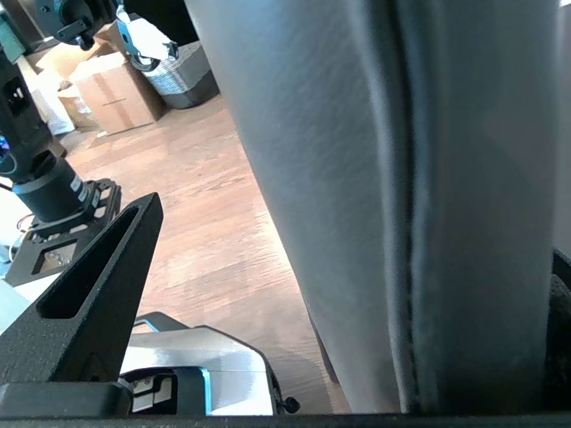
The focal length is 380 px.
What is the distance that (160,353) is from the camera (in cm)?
63.9

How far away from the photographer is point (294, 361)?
0.82 metres

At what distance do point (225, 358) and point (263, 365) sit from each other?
0.07m

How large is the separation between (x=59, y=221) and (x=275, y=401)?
0.43 meters

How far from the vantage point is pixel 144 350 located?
2.120 feet

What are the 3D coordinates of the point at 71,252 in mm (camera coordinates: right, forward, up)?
(-319, 559, -57)

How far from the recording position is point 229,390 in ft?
1.89

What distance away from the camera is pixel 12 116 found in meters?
0.49

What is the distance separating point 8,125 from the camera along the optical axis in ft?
1.62

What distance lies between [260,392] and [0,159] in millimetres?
489

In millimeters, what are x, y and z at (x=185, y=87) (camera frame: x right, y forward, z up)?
(-513, 1942, 644)

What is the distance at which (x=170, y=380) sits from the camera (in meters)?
0.63

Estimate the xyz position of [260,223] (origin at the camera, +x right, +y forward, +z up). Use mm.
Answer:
(-80, 1182, -30)

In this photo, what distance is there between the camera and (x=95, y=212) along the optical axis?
0.62 meters

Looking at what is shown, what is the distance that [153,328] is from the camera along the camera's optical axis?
0.72m

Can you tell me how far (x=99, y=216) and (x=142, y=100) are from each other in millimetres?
1525
